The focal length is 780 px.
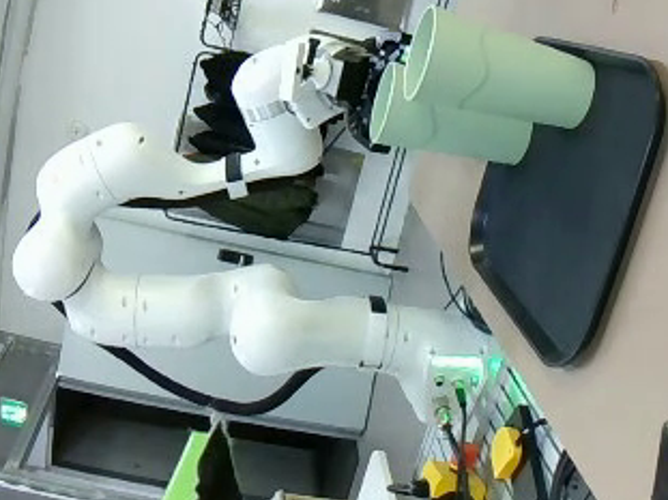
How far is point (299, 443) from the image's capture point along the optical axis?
17.343 feet

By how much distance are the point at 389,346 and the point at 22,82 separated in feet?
12.83

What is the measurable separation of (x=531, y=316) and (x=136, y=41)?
13.242 ft

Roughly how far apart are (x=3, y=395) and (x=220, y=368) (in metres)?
1.37

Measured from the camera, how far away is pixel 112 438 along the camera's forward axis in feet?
15.28

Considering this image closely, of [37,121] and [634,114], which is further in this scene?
[37,121]

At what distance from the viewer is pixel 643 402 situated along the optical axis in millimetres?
499

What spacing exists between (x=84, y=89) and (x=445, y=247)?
12.602 ft

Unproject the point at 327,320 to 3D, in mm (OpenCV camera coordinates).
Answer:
(-10, 102, 1119)

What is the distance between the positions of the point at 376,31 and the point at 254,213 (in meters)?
1.26

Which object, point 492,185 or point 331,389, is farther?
point 331,389

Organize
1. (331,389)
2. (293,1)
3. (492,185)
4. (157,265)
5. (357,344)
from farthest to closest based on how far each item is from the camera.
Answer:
(331,389) → (157,265) → (293,1) → (357,344) → (492,185)

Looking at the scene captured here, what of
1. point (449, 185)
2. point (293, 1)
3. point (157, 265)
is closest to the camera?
point (449, 185)

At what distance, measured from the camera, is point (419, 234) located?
14.580 feet

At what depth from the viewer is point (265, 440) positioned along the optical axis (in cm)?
527.0

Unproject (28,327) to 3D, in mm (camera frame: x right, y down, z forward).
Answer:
(-2011, 512, 4846)

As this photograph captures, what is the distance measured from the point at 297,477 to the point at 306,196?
1.93 meters

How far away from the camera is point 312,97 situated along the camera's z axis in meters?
1.01

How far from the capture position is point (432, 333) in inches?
45.10

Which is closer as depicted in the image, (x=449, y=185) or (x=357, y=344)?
(x=449, y=185)

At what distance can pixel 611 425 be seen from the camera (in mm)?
533

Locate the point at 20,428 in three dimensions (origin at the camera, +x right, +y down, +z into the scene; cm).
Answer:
(-185.6, 104.2, 425.3)

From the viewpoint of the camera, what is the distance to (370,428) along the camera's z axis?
4.92 meters
